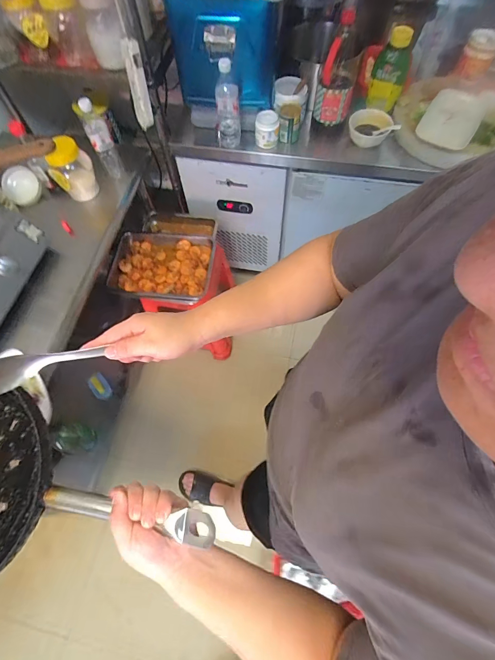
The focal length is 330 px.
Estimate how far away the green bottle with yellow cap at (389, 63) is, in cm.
92.7
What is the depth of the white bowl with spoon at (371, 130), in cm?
100.7
